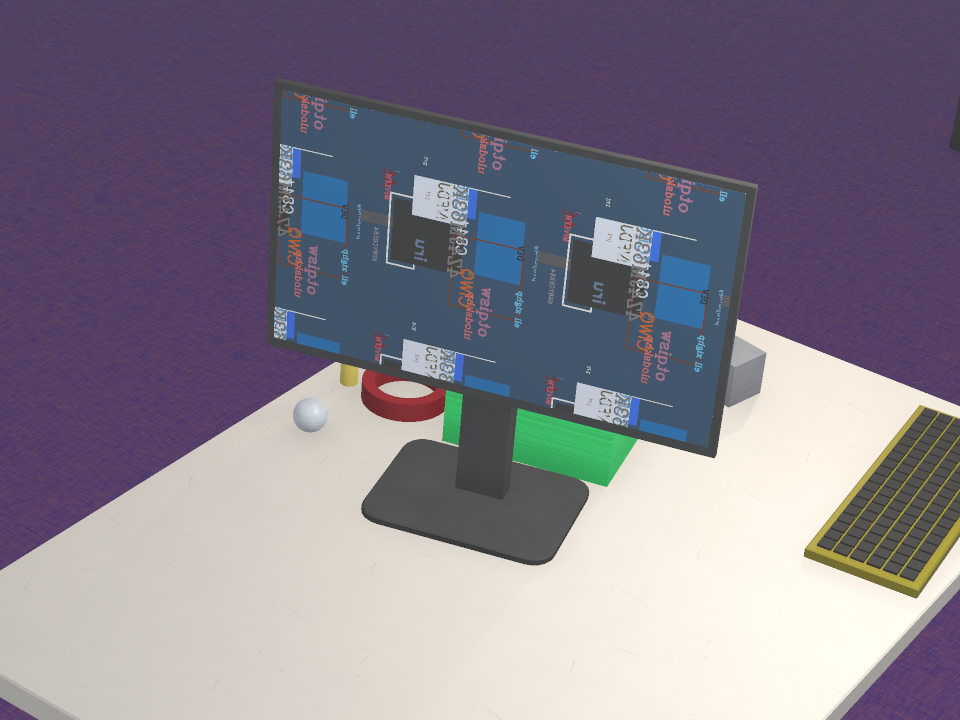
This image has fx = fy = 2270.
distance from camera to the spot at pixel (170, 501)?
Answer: The camera sees the spot at pixel (170, 501) at a depth of 2.45 m.
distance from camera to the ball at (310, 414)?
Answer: The camera sees the ball at (310, 414) at a depth of 2.56 m.
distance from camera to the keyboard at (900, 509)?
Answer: The camera sees the keyboard at (900, 509) at a depth of 2.51 m.
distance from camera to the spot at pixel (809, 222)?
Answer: The camera sees the spot at pixel (809, 222) at a depth of 4.91 m.
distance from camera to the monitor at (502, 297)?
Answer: The camera sees the monitor at (502, 297) at a depth of 2.35 m.
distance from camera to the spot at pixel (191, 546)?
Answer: The camera sees the spot at pixel (191, 546) at a depth of 2.38 m.
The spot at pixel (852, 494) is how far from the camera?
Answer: From the viewpoint of this photo, the spot at pixel (852, 494) is 2.54 m away.
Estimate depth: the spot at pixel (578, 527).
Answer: The depth of the spot at pixel (578, 527) is 2.47 m.
